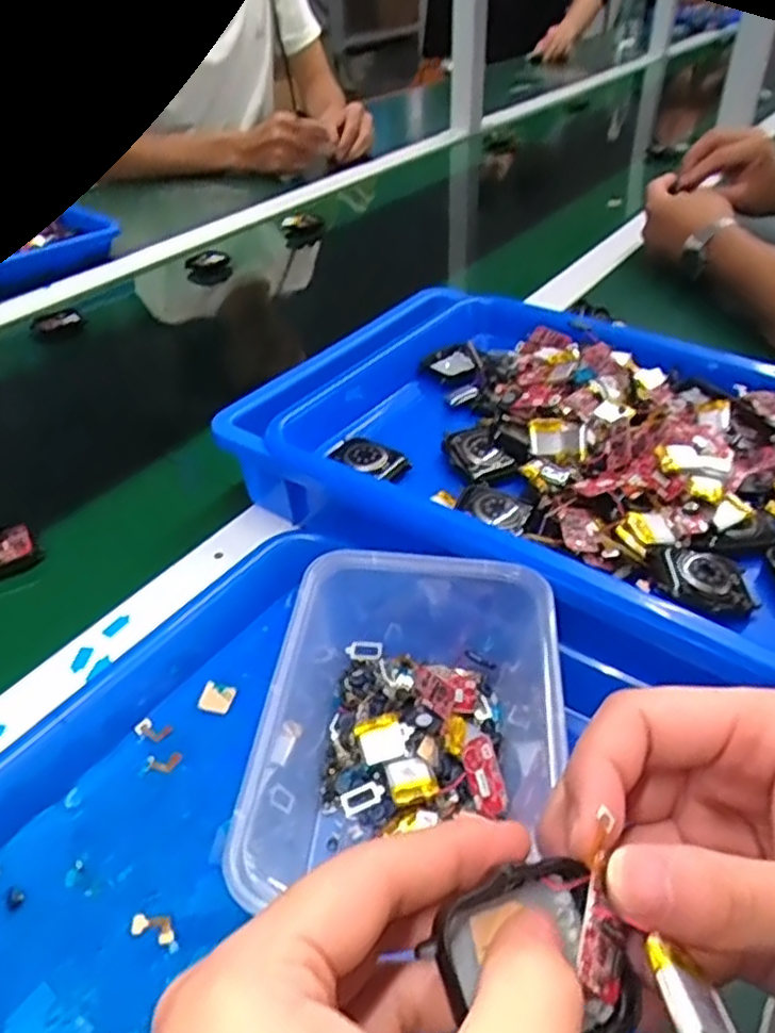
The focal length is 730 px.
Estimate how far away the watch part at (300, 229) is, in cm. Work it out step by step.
Opposite edges: (280, 229), (325, 229)
Real size ≈ 5.5 cm
Size in the image = 325 - 280 = 45 px
Distance from the camera = focal length × real size / size in the image = 730 × 5.5 / 45 = 89.2 cm
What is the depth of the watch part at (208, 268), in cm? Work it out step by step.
Opposite edges: (184, 268), (233, 268)
Real size ≈ 5.4 cm
Size in the image = 233 - 184 = 49 px
Distance from the camera = focal length × real size / size in the image = 730 × 5.4 / 49 = 80.4 cm
